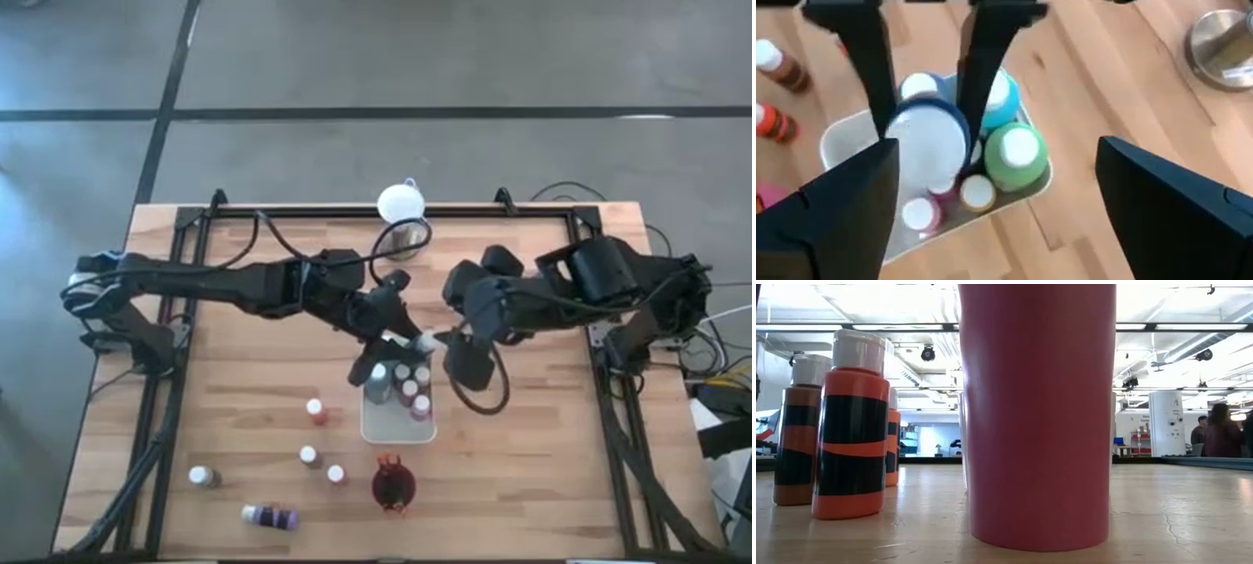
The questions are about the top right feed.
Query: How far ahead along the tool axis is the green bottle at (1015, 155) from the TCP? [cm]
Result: 16.9 cm
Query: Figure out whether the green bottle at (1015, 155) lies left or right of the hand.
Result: Right
